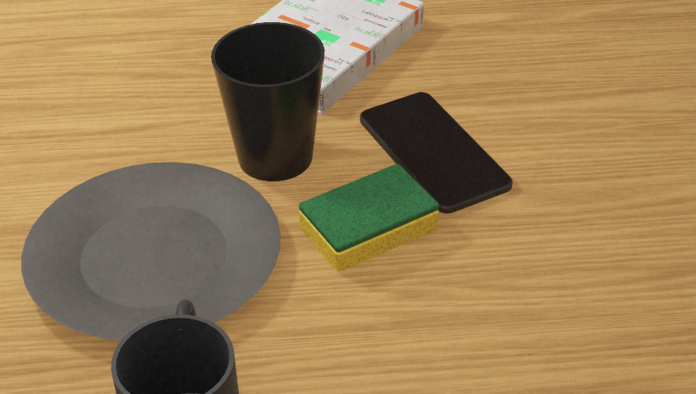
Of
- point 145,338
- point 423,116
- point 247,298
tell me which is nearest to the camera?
point 145,338

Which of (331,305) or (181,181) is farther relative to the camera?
(181,181)

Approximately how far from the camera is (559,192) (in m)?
0.985

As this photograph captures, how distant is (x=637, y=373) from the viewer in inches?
33.03

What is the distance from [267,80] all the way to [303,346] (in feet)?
0.850

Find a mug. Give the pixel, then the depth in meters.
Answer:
(176, 357), 0.801 meters

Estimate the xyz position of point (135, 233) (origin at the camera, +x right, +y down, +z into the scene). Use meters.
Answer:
(-0.169, 0.029, 0.949)

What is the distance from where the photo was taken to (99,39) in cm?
116.3

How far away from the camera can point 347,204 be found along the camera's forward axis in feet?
3.070

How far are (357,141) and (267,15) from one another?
18.4cm

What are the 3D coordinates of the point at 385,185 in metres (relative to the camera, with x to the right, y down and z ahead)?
(0.030, -0.009, 0.952)

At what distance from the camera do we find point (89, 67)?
1128 mm

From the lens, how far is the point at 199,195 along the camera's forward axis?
97.4 centimetres

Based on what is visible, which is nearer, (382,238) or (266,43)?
(382,238)

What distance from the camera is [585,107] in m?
1.071

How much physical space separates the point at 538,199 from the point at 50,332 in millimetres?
400

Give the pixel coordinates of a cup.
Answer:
(274, 110)

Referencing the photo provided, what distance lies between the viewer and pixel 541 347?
85.9cm

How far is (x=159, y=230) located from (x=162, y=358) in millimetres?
176
